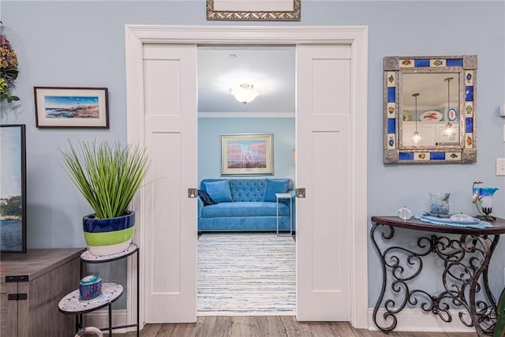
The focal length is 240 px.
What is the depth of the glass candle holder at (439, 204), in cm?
161.2
